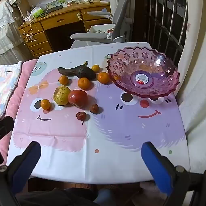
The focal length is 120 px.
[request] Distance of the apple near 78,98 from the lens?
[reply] 40.1 cm.
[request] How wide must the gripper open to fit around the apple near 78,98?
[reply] 7.0 cm.
